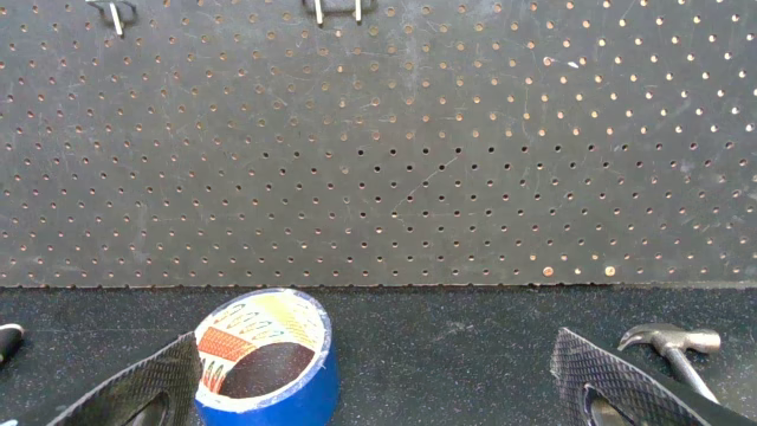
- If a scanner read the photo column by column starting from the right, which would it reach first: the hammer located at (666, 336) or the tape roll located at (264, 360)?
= the hammer
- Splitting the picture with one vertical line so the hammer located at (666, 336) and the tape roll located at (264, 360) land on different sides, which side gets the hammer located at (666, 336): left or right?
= right
